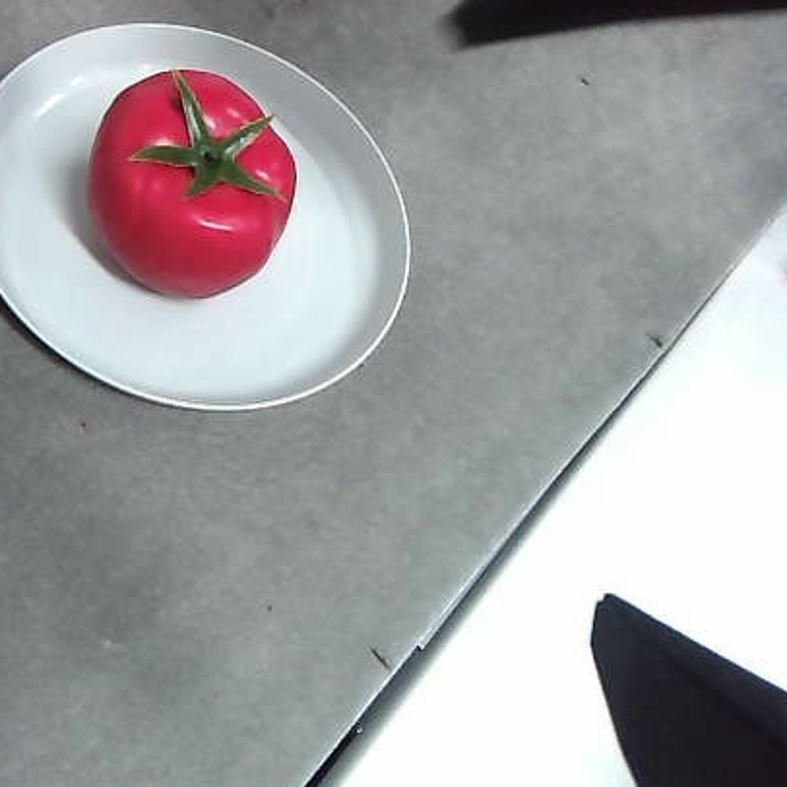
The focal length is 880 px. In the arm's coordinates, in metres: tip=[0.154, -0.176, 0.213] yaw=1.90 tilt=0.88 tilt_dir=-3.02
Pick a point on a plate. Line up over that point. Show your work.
Plate: at (26, 198)
Spot straight below the gripper: (131, 776)
Offset right in the picture: about -0.061 m
Offset up in the picture: about 0.213 m
Picture right, in the arm's axes = (cos(yaw), sin(yaw)) = (cos(1.90), sin(1.90)) = (-0.323, 0.946)
Picture up, in the arm's axes = (-sin(yaw), cos(yaw)) = (-0.946, -0.323)
Move = offset right * picture right + offset up * picture up = -0.061 * (-0.323, 0.946) + 0.213 * (-0.946, -0.323) = (-0.182, -0.127) m
Goal = tip + move = (0.154, -0.176) + (-0.182, -0.127) = (-0.028, -0.303) m
Distance to move = sqrt((-0.182)^2 + (-0.127)^2) = 0.222 m
Lined up before the move (within 0.02 m)? 0.222 >= 0.02, so no
